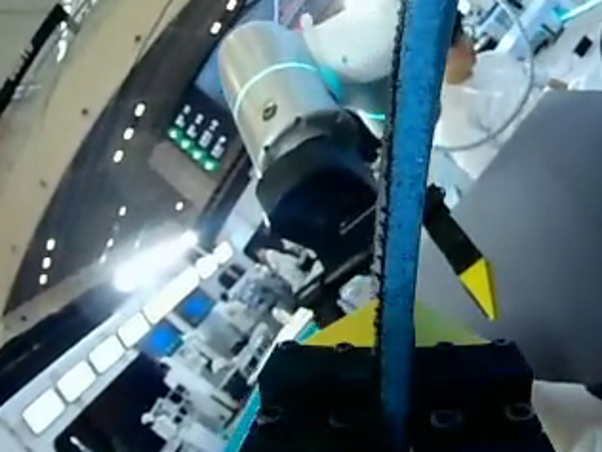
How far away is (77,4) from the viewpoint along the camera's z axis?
15.963ft

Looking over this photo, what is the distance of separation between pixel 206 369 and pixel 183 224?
2493mm

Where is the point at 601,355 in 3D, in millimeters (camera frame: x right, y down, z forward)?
(238, 124, 258)

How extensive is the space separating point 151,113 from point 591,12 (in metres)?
6.22

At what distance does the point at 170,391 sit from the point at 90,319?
188.7 centimetres

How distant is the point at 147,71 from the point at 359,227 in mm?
6427

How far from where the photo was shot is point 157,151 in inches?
258.04

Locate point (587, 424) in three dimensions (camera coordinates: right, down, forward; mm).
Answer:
(132, 110, 148)

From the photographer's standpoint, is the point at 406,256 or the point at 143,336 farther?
the point at 143,336

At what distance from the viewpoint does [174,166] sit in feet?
21.82

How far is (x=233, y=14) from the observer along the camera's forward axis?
226.17 inches

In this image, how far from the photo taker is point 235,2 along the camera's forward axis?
18.574 ft

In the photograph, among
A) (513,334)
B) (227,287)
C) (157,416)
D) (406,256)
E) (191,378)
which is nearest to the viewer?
(406,256)

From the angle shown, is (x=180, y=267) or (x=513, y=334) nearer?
(x=513, y=334)

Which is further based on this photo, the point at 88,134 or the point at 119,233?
the point at 119,233

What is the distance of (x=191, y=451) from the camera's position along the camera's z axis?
4433 mm

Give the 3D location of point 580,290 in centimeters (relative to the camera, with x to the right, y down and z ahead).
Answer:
(27.5, 7.9, 33.7)

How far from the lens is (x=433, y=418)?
0.07 metres

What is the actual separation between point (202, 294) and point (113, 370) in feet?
6.55

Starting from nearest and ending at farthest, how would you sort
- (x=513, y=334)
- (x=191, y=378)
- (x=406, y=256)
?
1. (x=406, y=256)
2. (x=513, y=334)
3. (x=191, y=378)

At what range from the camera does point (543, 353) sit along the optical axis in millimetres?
336

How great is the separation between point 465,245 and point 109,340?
22.084 ft

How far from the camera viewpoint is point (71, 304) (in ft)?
20.14
